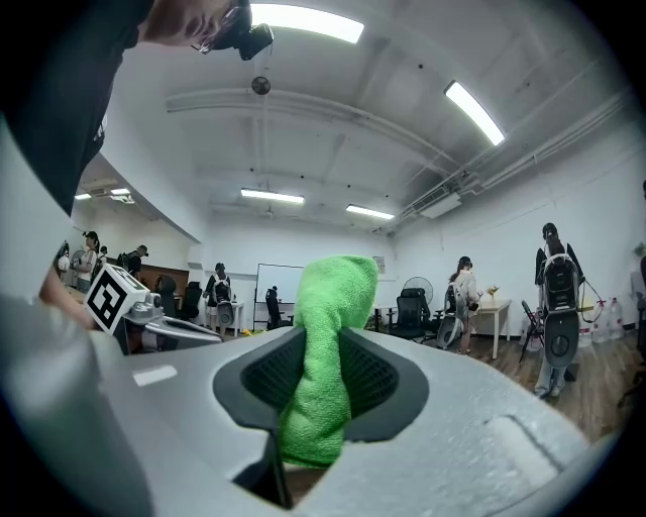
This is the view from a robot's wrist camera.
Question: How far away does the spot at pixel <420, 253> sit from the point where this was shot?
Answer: Its depth is about 3.78 metres.

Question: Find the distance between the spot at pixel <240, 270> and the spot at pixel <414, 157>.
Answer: That's roughly 4.40 metres.

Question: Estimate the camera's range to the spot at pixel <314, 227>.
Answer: Somewhere near 4.29 metres.

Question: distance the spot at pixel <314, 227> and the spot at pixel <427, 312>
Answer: Around 3.45 metres, point to point.

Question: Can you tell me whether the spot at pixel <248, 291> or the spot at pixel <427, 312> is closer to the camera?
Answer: Should be the spot at pixel <427, 312>.

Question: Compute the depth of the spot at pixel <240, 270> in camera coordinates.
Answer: Approximately 3.52 metres.

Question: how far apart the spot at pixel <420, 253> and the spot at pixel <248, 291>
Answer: I'd say 4.62 metres.

